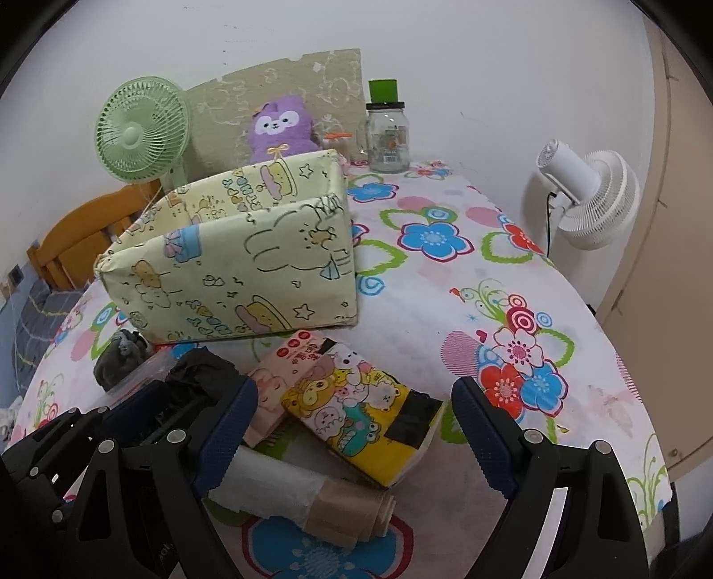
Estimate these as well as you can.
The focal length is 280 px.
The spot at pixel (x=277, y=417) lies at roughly 14.1cm from the camera.
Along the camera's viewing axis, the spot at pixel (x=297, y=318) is 19.0cm out.
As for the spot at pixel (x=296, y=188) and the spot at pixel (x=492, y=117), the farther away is the spot at pixel (x=492, y=117).
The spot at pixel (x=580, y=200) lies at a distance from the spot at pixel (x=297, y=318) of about 67.6cm.
